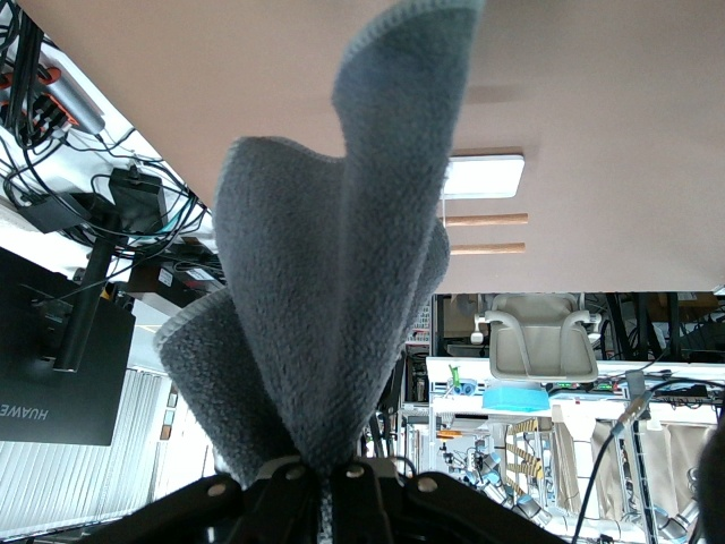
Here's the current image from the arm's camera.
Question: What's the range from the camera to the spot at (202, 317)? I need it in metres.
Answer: about 0.143 meters

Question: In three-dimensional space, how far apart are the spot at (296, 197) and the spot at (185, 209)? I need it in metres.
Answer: about 0.744 meters

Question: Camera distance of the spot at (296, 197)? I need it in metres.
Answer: about 0.148 meters

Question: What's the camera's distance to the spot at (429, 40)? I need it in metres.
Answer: about 0.125 meters

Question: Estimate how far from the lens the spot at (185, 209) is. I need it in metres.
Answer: about 0.816 meters

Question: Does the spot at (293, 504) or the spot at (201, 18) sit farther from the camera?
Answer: the spot at (201, 18)

